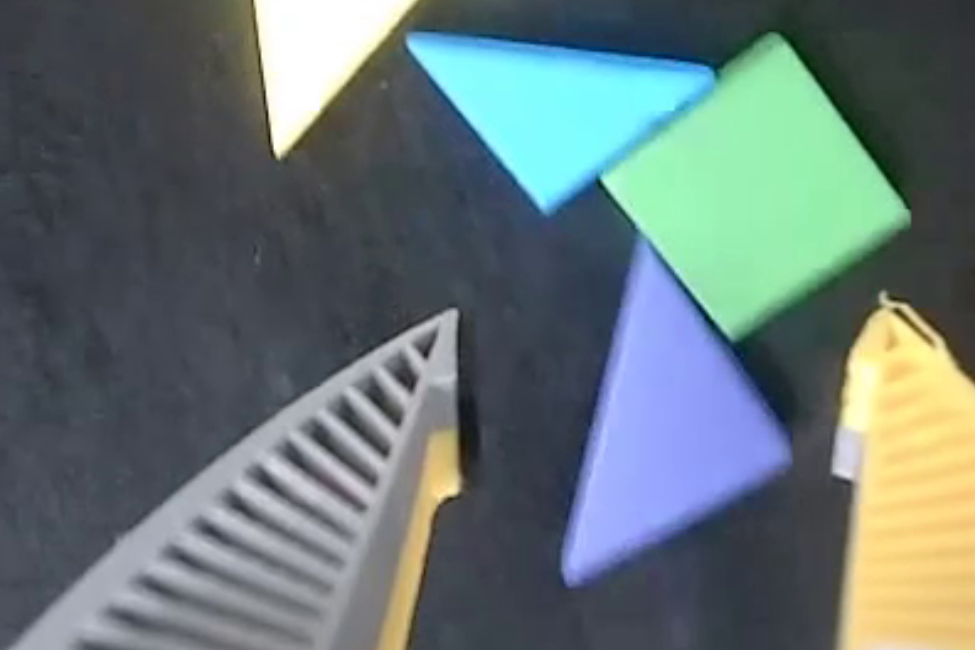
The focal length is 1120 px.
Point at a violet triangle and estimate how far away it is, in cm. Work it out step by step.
Location: (670, 451)
Edge pixels: (597, 410), (788, 456)
Span in pixels = sqrt((788 - 597)**2 + (456 - 410)**2) = 196 px
Physical span ~ 3.2 cm
Depth = focal length * physical span / span in pixels = 1120 * 3.2 / 196 = 18.3 cm
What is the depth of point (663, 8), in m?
0.17
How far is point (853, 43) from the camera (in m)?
0.17
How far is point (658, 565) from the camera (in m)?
0.20
